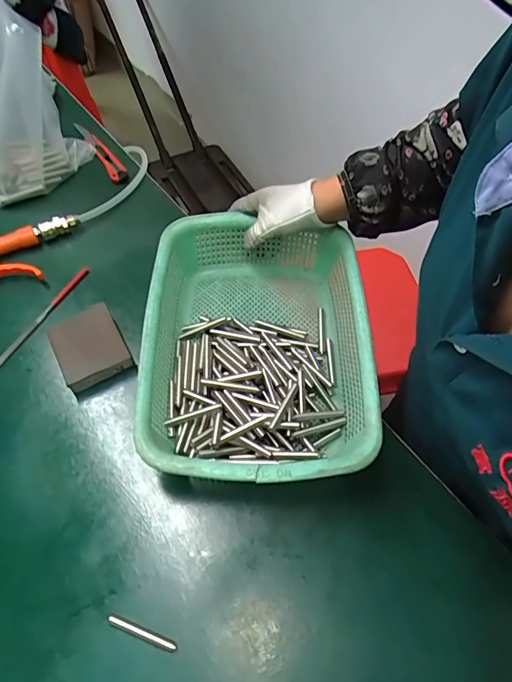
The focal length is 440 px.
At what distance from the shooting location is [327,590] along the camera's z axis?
39.3 cm

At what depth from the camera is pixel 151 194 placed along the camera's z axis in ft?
2.103

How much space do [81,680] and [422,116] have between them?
6.342ft

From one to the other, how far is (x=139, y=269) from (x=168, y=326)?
4.37 inches

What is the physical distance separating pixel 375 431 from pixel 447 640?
0.188m

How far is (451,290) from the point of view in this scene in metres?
0.290

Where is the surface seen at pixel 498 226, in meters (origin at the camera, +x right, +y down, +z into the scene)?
(0.123, -0.058, 0.225)

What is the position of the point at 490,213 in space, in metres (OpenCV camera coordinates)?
(0.118, -0.064, 0.224)

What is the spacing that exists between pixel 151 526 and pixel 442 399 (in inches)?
10.86

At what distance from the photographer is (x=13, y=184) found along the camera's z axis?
0.586m

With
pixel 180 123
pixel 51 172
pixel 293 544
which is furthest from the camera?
pixel 180 123

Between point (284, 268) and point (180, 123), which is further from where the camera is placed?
point (180, 123)

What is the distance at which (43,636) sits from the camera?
359mm

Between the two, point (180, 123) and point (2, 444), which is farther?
point (180, 123)

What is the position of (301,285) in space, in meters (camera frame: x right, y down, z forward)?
(0.056, -0.068, 0.544)

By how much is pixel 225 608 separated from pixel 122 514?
12.2 cm

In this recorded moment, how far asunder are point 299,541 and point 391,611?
0.317ft

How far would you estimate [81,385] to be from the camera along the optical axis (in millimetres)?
458

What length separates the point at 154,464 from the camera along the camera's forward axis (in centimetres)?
36.1

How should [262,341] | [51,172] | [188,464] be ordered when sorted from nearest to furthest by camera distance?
[188,464]
[262,341]
[51,172]

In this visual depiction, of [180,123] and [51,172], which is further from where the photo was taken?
[180,123]

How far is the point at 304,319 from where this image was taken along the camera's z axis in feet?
1.689

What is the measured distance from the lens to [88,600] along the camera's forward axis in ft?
1.220
